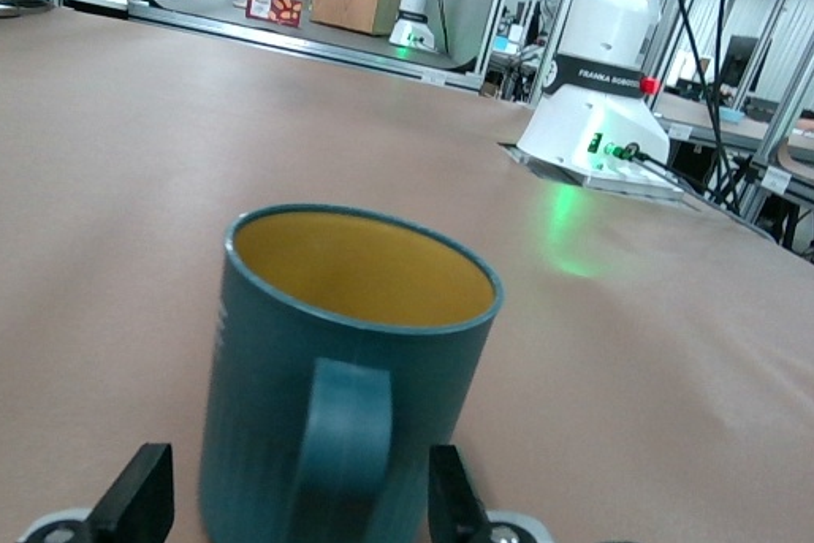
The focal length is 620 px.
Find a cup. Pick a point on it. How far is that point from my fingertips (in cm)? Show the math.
Where the fingertips would meet: pixel (300, 468), depth ≈ 16.4 cm
Cup: pixel (255, 388), depth ≈ 15.2 cm
Ahead = object depth - fingertip depth = 15.2 - 16.4 = -1.2 cm
Right of the fingertips ≈ -1.0 cm
Down from the fingertips ≈ -2.4 cm
Straight-line distance = √(ahead² + right² + down²) = √((-1.2)² + (-1.0)² + (-2.4)²) = 2.9 cm
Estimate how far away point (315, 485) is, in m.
0.124
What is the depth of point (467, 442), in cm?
25.8
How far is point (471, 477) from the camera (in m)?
0.239
